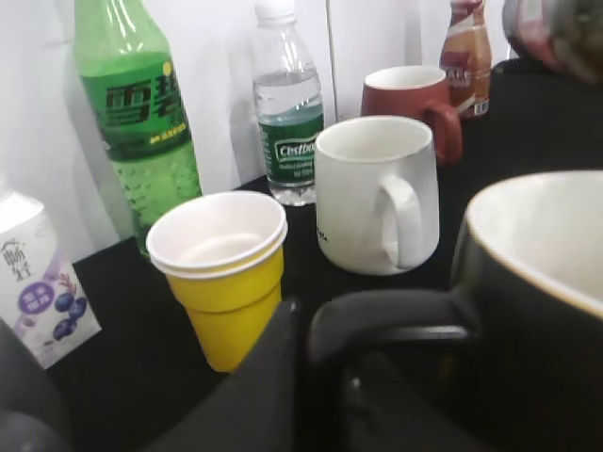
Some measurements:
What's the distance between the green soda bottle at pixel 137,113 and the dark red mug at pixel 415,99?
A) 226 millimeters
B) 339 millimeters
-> A
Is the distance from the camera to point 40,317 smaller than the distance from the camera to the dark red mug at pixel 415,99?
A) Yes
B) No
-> A
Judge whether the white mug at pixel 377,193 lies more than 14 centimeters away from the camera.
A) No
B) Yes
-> B
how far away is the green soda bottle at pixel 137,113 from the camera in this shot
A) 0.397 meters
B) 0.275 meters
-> B
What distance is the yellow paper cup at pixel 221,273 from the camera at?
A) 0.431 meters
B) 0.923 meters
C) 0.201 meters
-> C
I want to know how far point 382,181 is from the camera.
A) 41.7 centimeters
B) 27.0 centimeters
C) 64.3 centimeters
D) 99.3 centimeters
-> B
